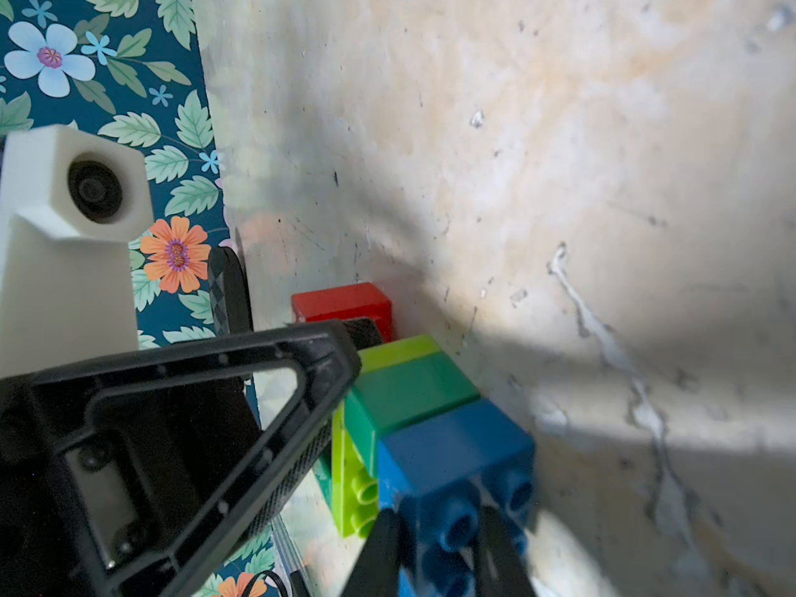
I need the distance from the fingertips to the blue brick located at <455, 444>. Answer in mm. From the end effector fingertips to the blue brick located at <455, 444> it is 19 millimetres.
